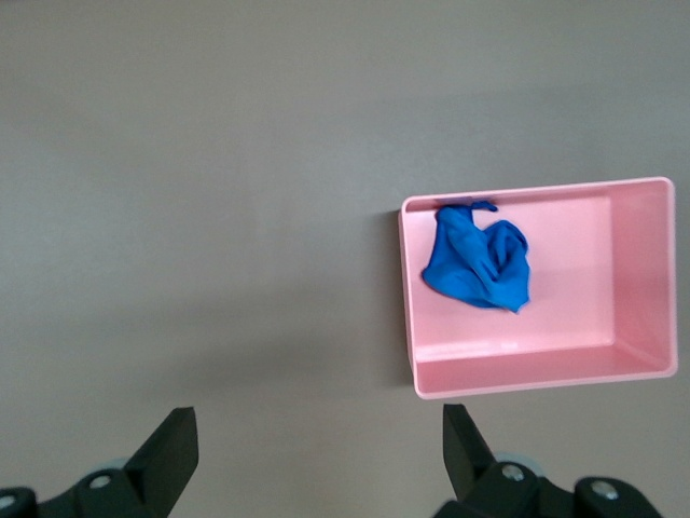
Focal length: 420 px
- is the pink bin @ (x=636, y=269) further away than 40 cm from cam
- Yes
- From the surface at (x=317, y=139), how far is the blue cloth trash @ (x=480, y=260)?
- 26.9 cm
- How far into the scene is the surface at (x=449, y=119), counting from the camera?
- 56.9 cm
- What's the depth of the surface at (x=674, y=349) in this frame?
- 50.6 cm
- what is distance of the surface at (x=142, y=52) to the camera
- 55.5 cm
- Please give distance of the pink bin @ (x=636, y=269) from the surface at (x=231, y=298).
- 55.0 cm
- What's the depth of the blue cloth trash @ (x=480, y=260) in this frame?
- 52.5 cm
